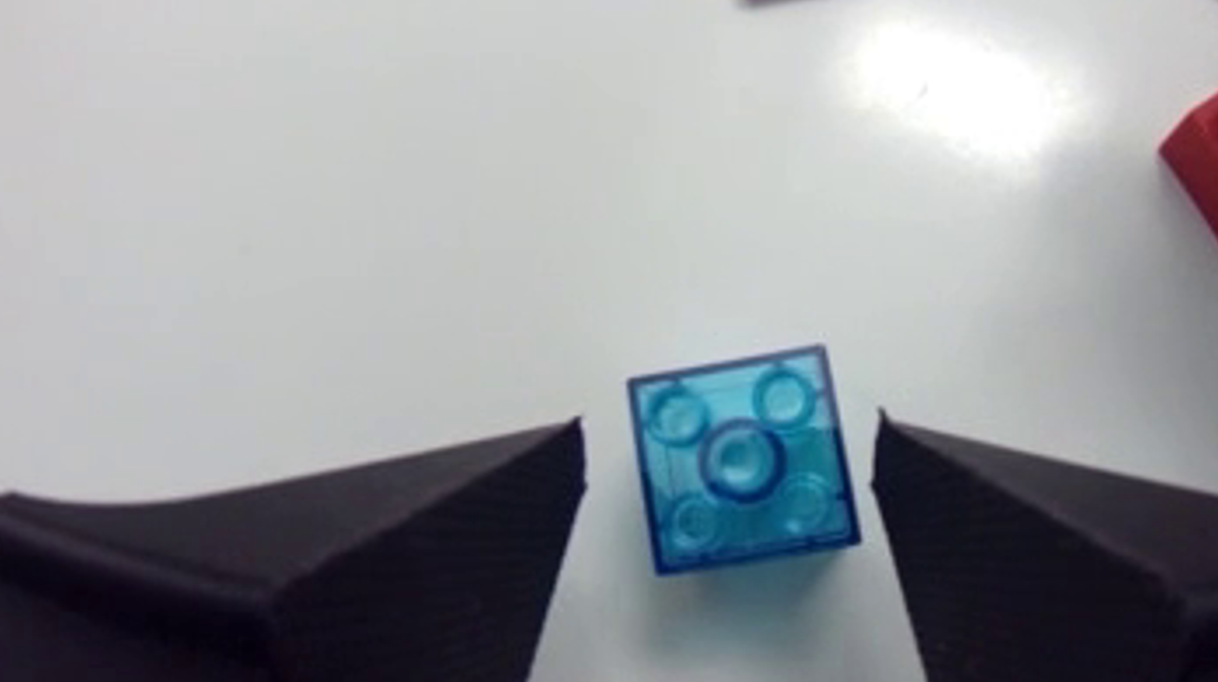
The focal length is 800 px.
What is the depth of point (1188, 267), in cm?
15.2
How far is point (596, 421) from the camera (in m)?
0.157
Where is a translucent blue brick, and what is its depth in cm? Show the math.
Position in the image: (740, 449)
Edges: (643, 479), (840, 444)
Size in pixels = sqrt((840 - 643)^2 + (479 - 444)^2) = 200 px
True size: about 3.0 cm
Distance = focal length * true size / size in pixels = 800 * 3.0 / 200 = 12.0 cm
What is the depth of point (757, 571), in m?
0.144
